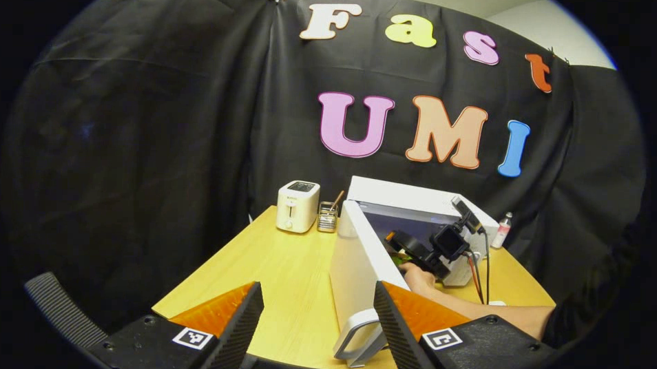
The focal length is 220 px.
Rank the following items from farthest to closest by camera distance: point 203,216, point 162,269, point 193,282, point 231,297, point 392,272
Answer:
point 203,216 → point 162,269 → point 193,282 → point 392,272 → point 231,297

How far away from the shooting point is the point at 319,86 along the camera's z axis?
0.820 m

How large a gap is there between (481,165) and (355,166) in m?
0.550

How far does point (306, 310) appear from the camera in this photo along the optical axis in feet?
1.304

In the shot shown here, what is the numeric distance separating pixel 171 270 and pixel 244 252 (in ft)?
0.872

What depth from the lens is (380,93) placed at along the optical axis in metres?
0.788

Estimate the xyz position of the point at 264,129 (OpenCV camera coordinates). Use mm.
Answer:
(-264, -261, 857)

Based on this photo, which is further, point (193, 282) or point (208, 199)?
point (208, 199)

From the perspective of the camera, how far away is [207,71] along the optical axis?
0.545 metres

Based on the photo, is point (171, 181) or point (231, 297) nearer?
point (231, 297)

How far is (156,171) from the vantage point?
0.457 m

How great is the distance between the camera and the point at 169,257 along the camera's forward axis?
50.7 centimetres

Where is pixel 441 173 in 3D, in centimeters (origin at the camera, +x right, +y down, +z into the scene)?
(45.8, -5.1, 81.4)

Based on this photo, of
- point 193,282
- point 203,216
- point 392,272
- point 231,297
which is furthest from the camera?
point 203,216

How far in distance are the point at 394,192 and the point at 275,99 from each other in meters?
0.640

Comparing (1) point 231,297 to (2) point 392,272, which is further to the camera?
(2) point 392,272

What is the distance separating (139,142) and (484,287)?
1.059m

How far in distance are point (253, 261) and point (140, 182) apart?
0.392 m

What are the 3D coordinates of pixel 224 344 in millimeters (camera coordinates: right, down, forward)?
(-44, 78, 62)

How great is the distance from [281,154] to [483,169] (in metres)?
0.864

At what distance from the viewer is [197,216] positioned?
0.624 meters

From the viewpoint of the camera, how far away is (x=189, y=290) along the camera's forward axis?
14.53 inches

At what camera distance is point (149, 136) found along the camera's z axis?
1.370ft
